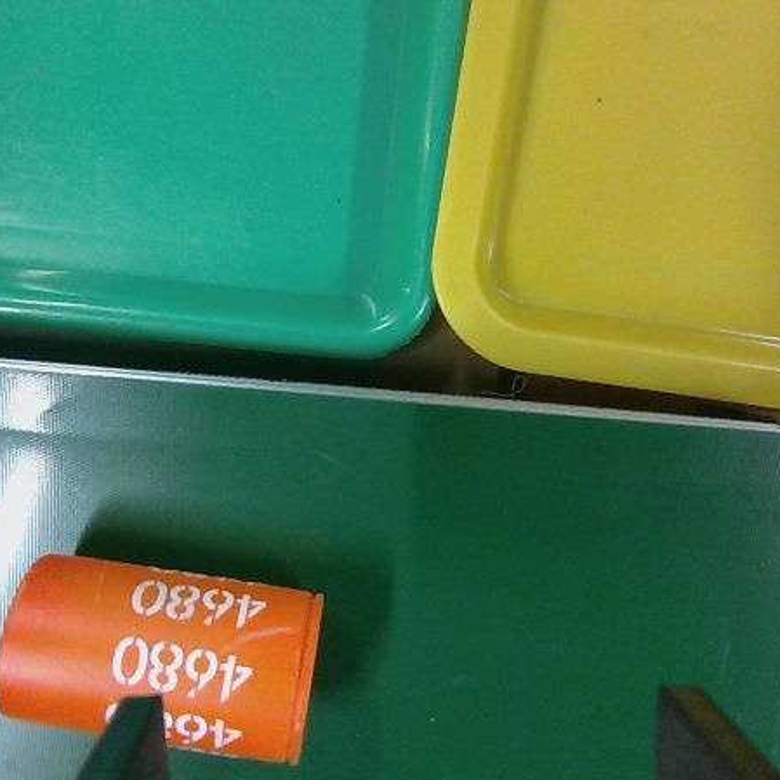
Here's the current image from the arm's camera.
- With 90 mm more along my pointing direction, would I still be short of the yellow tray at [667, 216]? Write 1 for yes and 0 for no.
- 1
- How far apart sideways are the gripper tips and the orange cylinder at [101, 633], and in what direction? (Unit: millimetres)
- Best guess: 76 mm left.
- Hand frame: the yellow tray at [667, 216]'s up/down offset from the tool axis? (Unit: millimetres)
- About 115 mm up.
